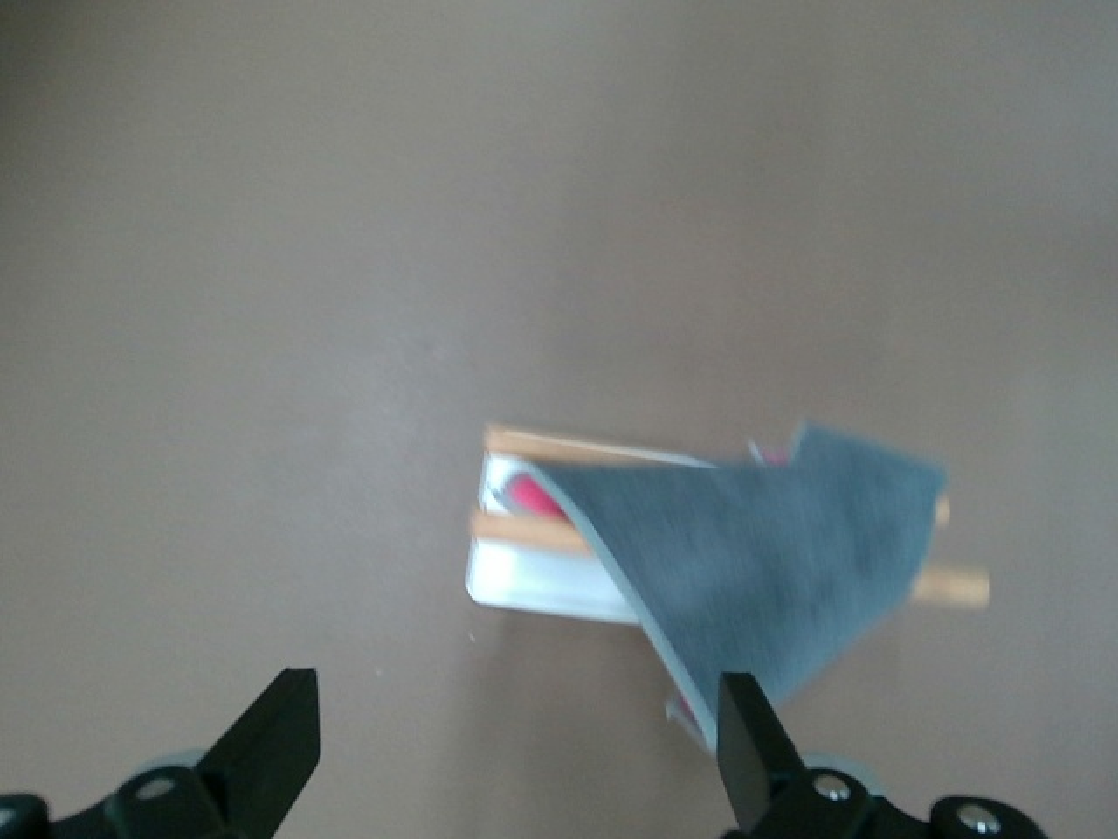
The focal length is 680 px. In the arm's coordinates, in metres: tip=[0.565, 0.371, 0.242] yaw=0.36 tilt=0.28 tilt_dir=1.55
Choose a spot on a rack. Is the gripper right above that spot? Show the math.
Rack: at (526, 581)
Going straight down, the gripper lands at: (506, 603)
Offset right in the image ≈ 0.011 m
Offset up in the image ≈ 0.013 m
Image right, in the arm's axes = (cos(yaw), sin(yaw)) = (cos(0.36), sin(0.36)) = (0.936, 0.352)
Image up, in the arm's axes = (-sin(yaw), cos(yaw)) = (-0.352, 0.936)
Move = offset right × image right + offset up × image up = 0.011 × (0.936, 0.352) + 0.013 × (-0.352, 0.936) = (0.006, 0.016) m
Target = tip + move = (0.565, 0.371) + (0.006, 0.016) = (0.571, 0.387) m
Distance to move = √(0.006² + 0.016²) = 0.017 m
Lined up (within 0.02 m)? 0.017 < 0.02, so yes
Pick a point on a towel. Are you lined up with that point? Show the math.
Towel: at (767, 560)
Going straight down, the gripper lands at: (506, 603)
Offset right in the image ≈ 0.093 m
Offset up in the image ≈ 0.026 m
Image right, in the arm's axes = (cos(yaw), sin(yaw)) = (cos(0.36), sin(0.36)) = (0.936, 0.352)
Image up, in the arm's axes = (-sin(yaw), cos(yaw)) = (-0.352, 0.936)
Move = offset right × image right + offset up × image up = 0.093 × (0.936, 0.352) + 0.026 × (-0.352, 0.936) = (0.078, 0.057) m
Target = tip + move = (0.565, 0.371) + (0.078, 0.057) = (0.643, 0.428) m
Distance to move = √(0.078² + 0.057²) = 0.097 m
Lined up (within 0.02 m)? 0.097 ≥ 0.02, so no
